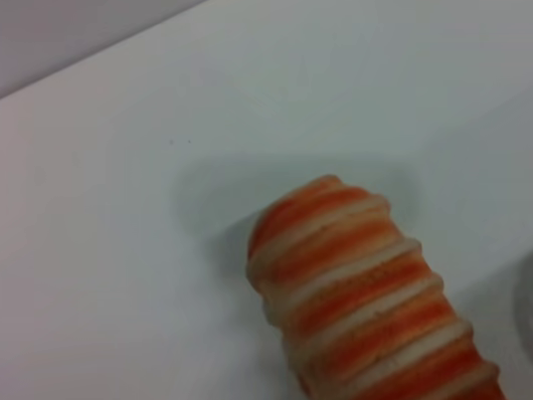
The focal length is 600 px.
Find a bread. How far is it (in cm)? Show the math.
Pixel: (386, 362)
Opposite edges: (299, 380), (442, 291)
Apparent span = √((442 - 299)² + (380 - 291)²) = 168 px
Real span ≈ 6.0 cm
Depth = focal length × real span / apparent span = 600 × 6.0 / 168 = 21.4 cm
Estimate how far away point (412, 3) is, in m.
0.303
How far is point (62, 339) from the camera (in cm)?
25.6
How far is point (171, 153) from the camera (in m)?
0.284
